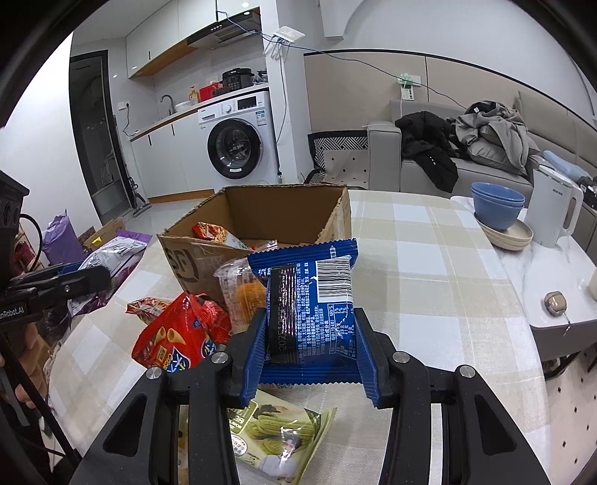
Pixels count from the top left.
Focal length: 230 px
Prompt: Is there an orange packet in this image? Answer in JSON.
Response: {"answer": true}

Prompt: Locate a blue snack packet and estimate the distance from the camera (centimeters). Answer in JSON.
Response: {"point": [317, 298], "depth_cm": 11.8}

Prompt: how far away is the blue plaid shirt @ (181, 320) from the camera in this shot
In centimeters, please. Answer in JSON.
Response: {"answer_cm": null}

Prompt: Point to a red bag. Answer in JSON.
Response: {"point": [179, 335]}

